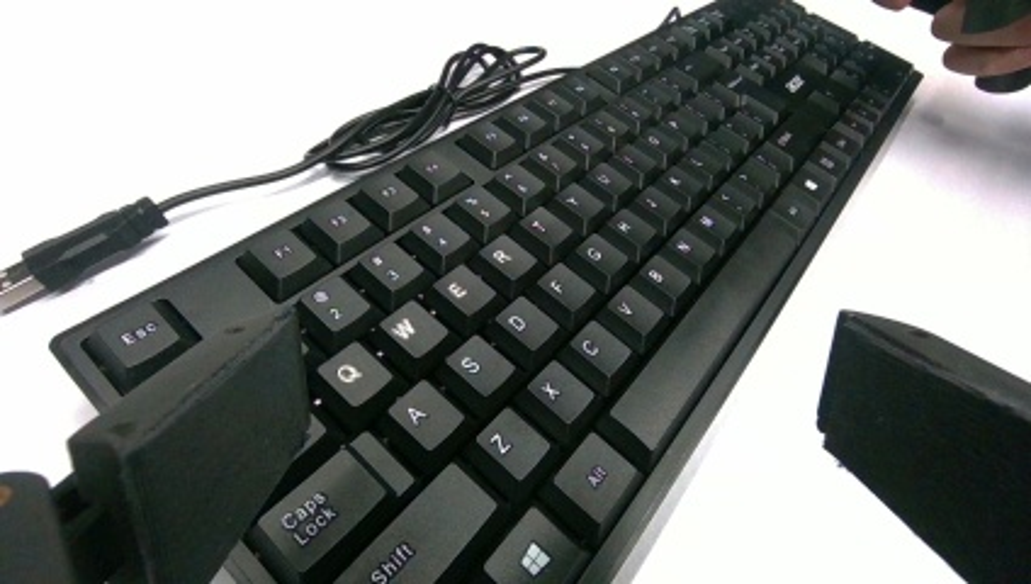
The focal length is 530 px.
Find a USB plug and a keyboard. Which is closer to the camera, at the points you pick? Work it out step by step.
USB plug: at (59, 261), depth ≈ 14.2 cm
Keyboard: at (538, 281), depth ≈ 16.3 cm
Depths: 14.2 < 16.3
Closer: USB plug
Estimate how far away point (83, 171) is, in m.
0.174
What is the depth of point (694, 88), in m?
0.250
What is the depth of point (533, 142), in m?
0.200
